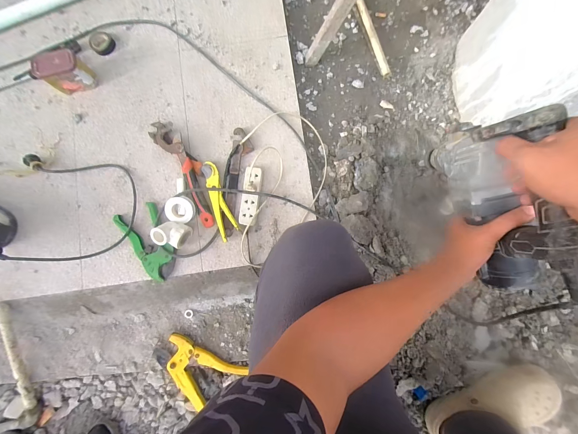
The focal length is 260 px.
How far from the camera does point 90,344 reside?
2.183ft

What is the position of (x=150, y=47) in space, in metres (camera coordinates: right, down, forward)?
(-0.366, -0.451, 0.681)

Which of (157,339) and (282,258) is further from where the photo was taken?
(157,339)

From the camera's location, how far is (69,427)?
25.21 inches

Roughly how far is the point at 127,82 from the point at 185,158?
0.843ft

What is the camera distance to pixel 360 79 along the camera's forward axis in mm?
715

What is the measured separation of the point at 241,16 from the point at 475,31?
1.984ft

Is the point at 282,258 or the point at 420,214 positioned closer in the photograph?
the point at 282,258

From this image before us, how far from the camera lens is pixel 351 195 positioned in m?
0.65

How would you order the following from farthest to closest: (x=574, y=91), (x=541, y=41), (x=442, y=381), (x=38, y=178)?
1. (x=38, y=178)
2. (x=442, y=381)
3. (x=541, y=41)
4. (x=574, y=91)

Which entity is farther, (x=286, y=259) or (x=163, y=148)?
(x=163, y=148)

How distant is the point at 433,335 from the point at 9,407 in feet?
3.51

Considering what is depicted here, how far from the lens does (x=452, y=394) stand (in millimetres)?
610

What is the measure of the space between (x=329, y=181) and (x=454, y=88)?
465mm

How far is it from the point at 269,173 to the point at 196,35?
1.397 ft

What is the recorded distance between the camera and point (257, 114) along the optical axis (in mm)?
676

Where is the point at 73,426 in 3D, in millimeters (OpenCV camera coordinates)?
(-538, 523, 641)

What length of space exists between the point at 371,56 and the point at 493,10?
272 millimetres

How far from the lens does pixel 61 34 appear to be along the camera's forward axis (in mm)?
676

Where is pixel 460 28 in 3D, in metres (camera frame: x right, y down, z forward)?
(0.482, -0.528, 0.721)

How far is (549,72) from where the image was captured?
0.47m

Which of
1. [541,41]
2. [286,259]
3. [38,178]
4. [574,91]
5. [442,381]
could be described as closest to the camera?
[286,259]

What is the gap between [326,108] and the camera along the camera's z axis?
0.71m
